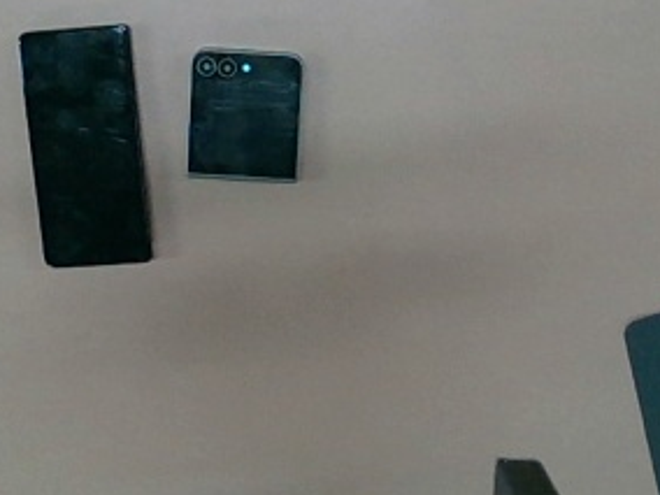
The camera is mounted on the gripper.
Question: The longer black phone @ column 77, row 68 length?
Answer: 15.4 cm

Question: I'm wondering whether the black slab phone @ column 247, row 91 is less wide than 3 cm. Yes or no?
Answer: no

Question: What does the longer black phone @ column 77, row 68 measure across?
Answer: 7.1 cm

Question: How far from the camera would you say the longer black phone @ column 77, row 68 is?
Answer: 57.5 cm

